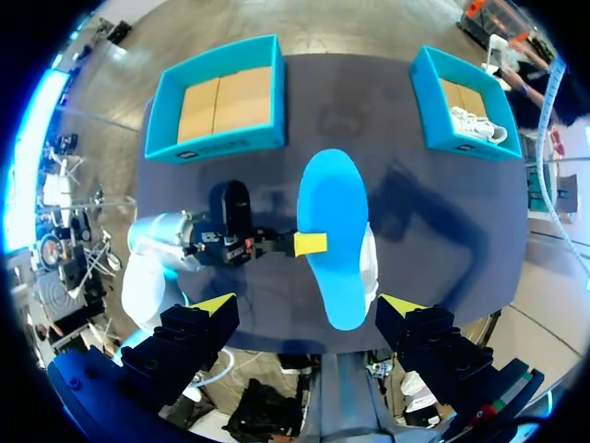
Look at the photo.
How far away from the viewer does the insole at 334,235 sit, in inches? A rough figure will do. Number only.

9

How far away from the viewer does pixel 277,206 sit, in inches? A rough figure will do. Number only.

20

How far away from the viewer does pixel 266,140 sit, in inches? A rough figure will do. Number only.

16

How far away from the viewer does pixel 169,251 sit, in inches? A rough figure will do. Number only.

9

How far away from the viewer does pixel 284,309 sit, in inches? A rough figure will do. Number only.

21

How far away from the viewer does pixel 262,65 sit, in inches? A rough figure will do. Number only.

17

